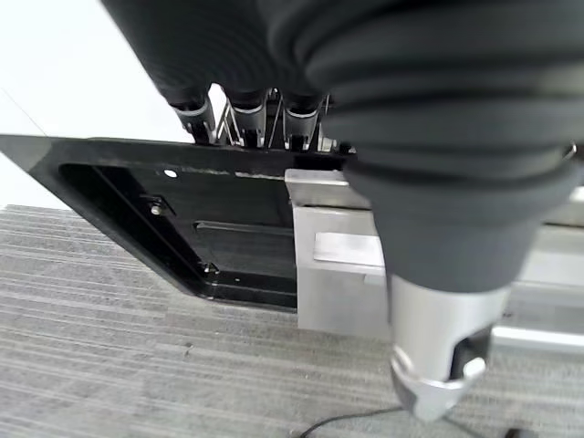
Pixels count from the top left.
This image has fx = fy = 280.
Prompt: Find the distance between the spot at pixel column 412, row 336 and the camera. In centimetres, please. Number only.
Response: 7.1

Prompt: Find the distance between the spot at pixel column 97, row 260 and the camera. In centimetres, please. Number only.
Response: 77.8

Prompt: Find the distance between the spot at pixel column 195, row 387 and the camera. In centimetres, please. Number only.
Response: 62.2

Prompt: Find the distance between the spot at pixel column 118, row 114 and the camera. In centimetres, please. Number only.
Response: 51.8

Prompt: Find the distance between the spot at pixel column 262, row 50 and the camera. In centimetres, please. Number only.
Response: 6.3

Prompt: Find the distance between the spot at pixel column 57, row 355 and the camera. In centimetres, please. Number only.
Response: 66.5

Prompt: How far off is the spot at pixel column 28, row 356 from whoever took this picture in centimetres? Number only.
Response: 66.7

